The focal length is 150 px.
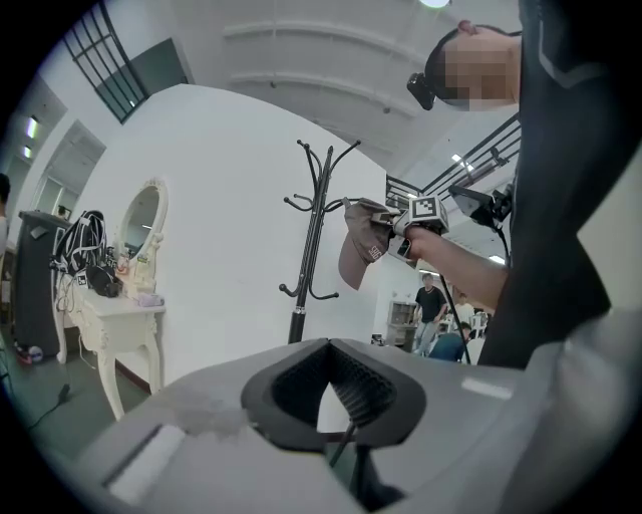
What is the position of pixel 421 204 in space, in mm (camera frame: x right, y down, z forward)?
(219, -126, 293)

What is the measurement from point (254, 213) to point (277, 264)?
33.9 centimetres

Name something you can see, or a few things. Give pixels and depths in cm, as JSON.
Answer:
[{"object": "cap", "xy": [361, 252], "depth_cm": 41.0}, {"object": "coat stand", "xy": [306, 262], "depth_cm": 53.8}]

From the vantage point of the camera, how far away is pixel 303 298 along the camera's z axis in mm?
537

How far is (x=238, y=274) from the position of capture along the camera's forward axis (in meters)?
0.731

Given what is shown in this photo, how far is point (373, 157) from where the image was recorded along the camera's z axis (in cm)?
479.3

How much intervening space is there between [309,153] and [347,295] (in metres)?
0.705

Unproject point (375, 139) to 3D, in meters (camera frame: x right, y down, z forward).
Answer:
(1.707, -4.014, 4.072)

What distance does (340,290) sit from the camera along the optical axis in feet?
2.707

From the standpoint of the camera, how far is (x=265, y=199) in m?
0.847

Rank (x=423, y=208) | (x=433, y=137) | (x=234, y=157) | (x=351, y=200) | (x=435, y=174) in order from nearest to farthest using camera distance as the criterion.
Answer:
1. (x=423, y=208)
2. (x=351, y=200)
3. (x=234, y=157)
4. (x=433, y=137)
5. (x=435, y=174)

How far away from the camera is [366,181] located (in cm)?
101.6

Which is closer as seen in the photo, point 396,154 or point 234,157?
point 234,157

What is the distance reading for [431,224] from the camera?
29.1 cm

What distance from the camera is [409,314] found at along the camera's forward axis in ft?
12.333

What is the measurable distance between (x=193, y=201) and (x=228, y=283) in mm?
610

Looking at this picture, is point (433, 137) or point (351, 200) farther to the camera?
point (433, 137)

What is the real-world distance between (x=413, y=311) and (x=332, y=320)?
405.6 centimetres
